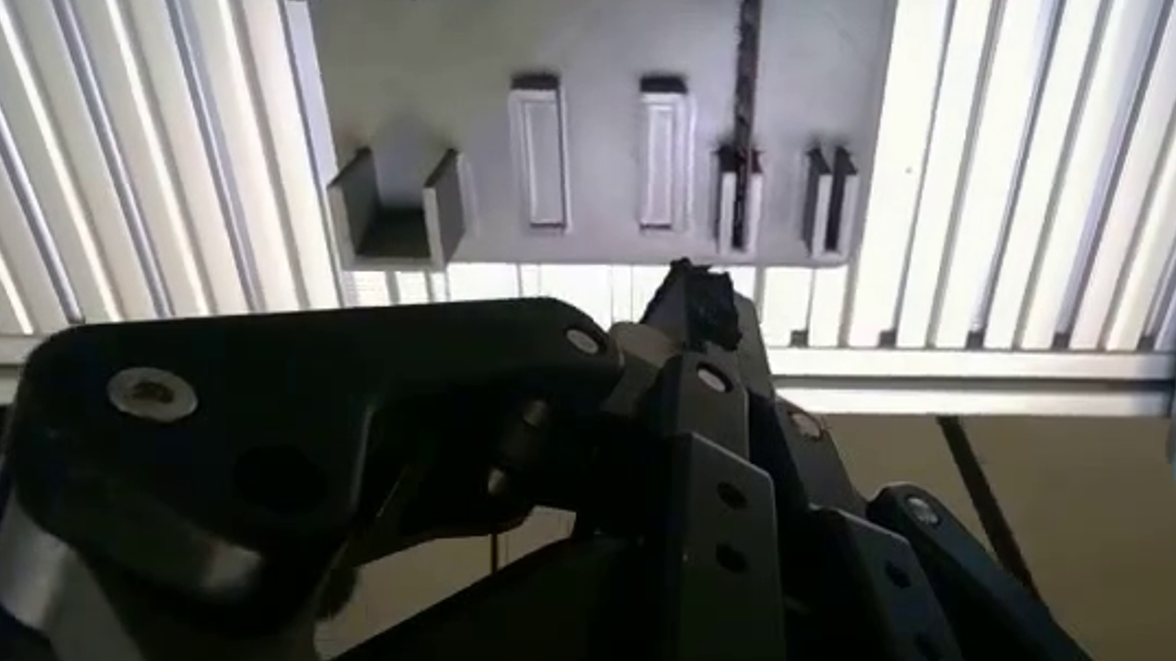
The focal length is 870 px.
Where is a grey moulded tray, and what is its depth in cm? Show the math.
Location: (528, 29)
Opposite edges: (316, 52), (885, 52)
Size in the image = 885 - 316 = 569 px
True size: about 20.7 cm
Depth = focal length * true size / size in the image = 870 * 20.7 / 569 = 31.7 cm
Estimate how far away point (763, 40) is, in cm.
31.1
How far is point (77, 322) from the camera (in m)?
0.39
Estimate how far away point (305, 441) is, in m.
0.07
